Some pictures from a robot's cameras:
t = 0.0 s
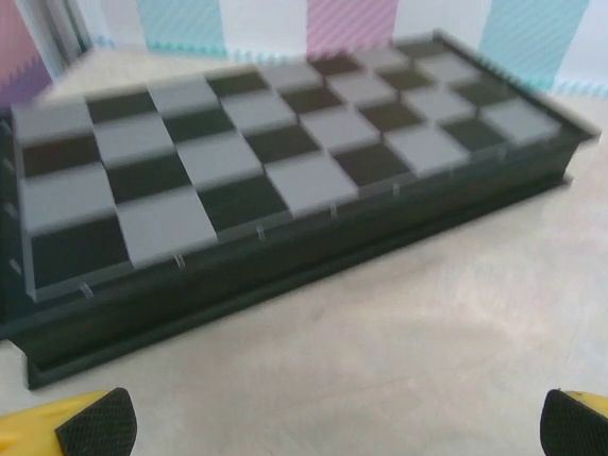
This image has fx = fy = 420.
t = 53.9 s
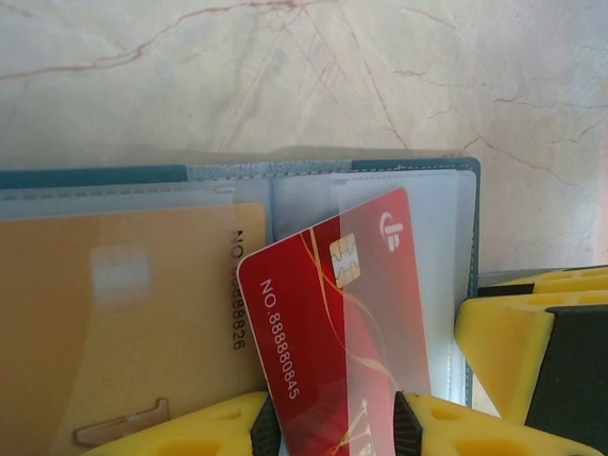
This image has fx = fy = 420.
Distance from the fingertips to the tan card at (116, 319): 5.0 centimeters.
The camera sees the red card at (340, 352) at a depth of 9.7 centimeters.
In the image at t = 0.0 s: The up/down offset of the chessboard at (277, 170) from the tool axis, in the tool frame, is 1.2 centimeters up.
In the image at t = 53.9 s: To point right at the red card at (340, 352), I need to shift 0.1 centimeters right and 1.0 centimeters up.
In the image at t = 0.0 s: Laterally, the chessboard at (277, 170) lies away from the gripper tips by 3.2 centimeters left.
